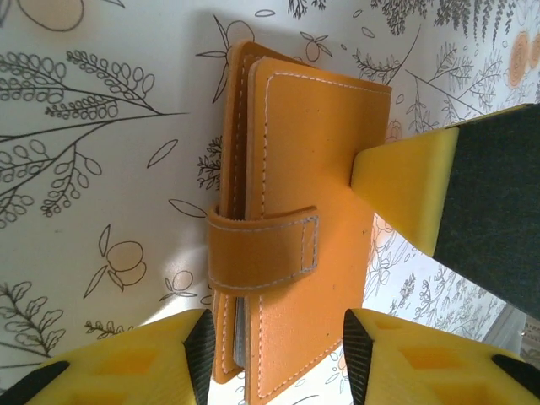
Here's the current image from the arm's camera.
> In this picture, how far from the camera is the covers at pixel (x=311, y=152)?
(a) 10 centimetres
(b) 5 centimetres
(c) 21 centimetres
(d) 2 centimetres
a
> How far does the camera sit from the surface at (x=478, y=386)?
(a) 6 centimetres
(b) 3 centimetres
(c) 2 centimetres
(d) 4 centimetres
a
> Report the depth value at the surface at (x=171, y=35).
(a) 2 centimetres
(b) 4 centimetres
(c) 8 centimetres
c
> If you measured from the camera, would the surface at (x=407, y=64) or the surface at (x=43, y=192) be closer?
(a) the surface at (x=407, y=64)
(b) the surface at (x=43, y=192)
b
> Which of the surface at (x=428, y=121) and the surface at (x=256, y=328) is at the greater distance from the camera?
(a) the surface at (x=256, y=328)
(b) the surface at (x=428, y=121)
b
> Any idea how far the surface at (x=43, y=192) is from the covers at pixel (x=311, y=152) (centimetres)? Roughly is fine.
7 centimetres.
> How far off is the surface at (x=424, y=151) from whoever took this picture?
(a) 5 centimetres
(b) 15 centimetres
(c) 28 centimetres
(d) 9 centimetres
d
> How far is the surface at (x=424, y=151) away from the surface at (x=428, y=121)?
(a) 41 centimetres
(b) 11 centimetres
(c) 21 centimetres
b
